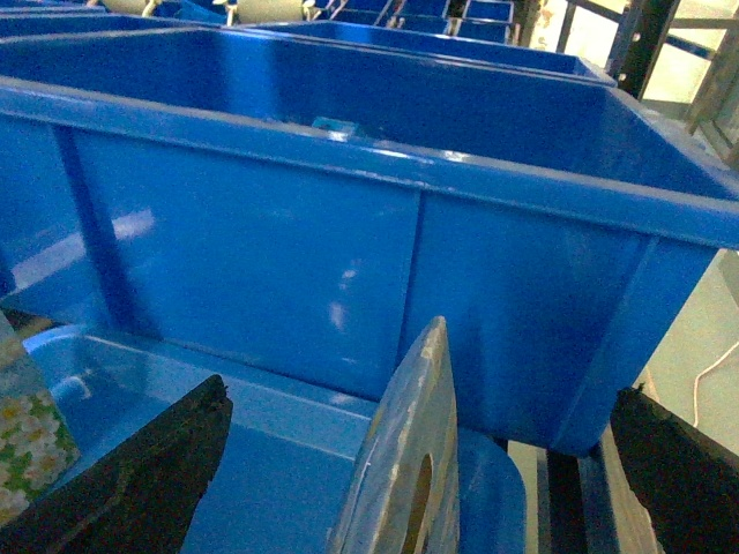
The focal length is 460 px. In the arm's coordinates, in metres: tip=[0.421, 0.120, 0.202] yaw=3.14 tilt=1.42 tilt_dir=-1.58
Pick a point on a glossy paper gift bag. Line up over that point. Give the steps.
Glossy paper gift bag: pixel (398, 462)
Going straight down, the gripper lands at: (415, 425)
Error right in the image ≈ -0.004 m
Error up in the image ≈ -0.011 m
Image right, in the arm's axes = (cos(yaw), sin(yaw)) = (cos(3.14), sin(3.14)) = (-1.000, 0.002)
Image up, in the arm's axes = (-sin(yaw), cos(yaw)) = (-0.002, -1.000)
Move = error right × image right + error up × image up = -0.004 × (-1.000, 0.002) + (-0.011) × (-0.002, -1.000) = (0.004, 0.011) m
New position = tip + move = (0.421, 0.120) + (0.004, 0.011) = (0.425, 0.131) m
Distance to move = √(0.004² + 0.011²) = 0.012 m
Lined up before moving (within 0.02 m)? 0.012 < 0.02, so yes
